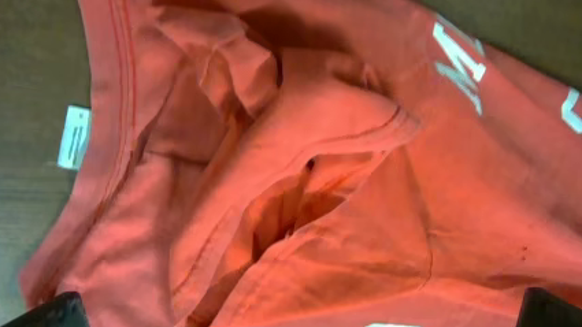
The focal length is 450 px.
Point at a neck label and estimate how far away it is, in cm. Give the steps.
Position in the image: (73, 134)
Edge pixels: (69, 168), (81, 106)
Apparent span = sqrt((81 - 69)^2 + (168 - 106)^2) = 63 px
Physical span: about 3.4 cm
Distance from the camera = focal length * physical span / apparent span = 450 * 3.4 / 63 = 24.3 cm
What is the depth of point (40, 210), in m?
0.242
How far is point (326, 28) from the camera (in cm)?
21.9
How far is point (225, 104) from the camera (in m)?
0.217
